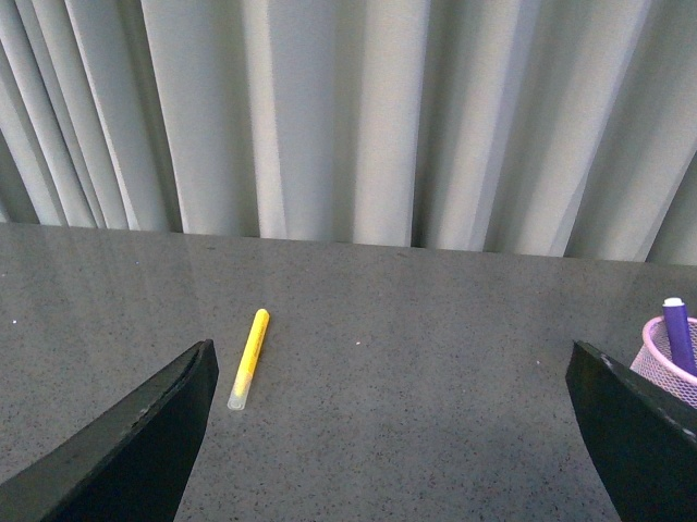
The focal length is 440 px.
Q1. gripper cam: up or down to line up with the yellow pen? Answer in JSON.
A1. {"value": "down"}

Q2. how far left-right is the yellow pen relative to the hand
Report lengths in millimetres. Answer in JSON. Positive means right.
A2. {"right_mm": -107}

